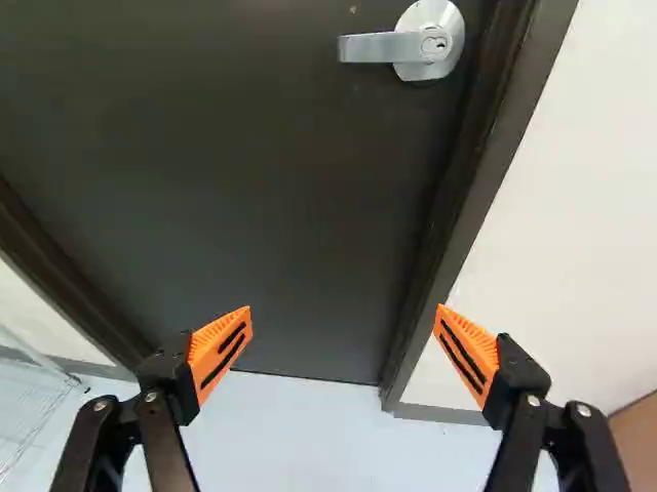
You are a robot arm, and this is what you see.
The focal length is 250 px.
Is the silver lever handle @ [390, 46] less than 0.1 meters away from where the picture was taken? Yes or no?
no

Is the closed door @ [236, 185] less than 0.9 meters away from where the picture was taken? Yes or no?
yes

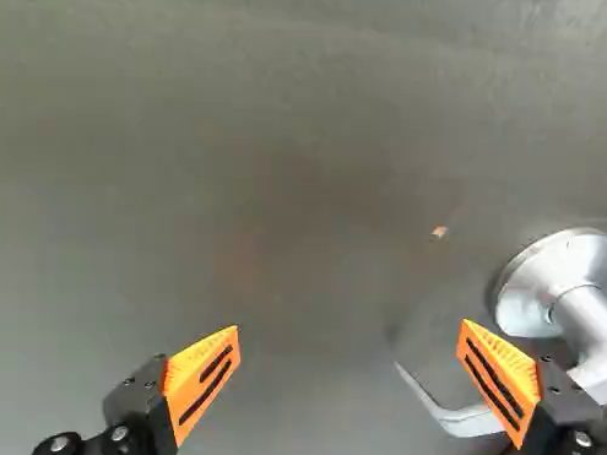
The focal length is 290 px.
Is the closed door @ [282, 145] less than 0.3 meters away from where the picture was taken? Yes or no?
yes

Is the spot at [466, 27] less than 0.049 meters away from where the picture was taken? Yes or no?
no

